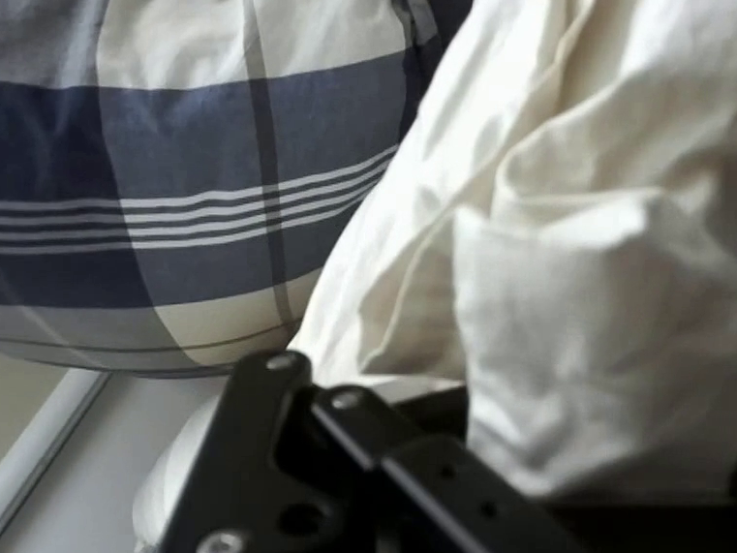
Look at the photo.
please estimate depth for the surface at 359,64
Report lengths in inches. 13.5
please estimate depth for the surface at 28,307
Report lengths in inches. 15.8
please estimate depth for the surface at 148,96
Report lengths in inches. 13.4
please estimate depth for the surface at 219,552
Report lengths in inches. 3.4
